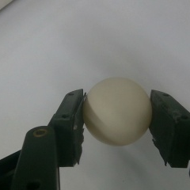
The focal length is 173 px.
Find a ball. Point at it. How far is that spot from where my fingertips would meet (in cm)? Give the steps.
Where the fingertips would meet: at (113, 104), depth ≈ 11.2 cm
Ball: at (116, 116), depth ≈ 8.9 cm
Forward = object depth − fingertip depth = 8.9 − 11.2 = -2.3 cm
Right of the fingertips ≈ 0.0 cm
Down from the fingertips ≈ 0.4 cm
Straight-line distance = √(forward² + right² + down²) = √((-2.3)² + 0.0² + 0.4²) = 2.3 cm
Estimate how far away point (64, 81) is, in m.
0.19
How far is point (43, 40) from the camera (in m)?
0.21
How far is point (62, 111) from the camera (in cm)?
8.1
